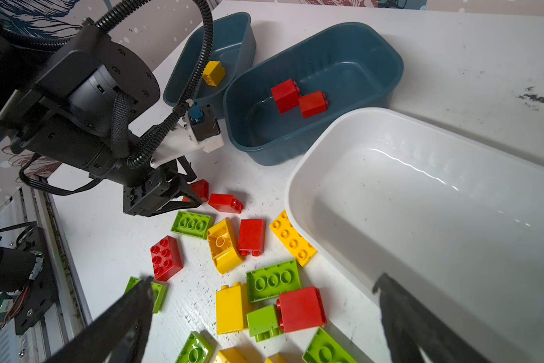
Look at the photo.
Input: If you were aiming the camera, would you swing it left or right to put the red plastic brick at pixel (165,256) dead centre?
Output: left
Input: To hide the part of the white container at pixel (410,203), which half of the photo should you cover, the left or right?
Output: right
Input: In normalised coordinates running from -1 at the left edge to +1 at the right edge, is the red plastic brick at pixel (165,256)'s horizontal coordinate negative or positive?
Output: negative
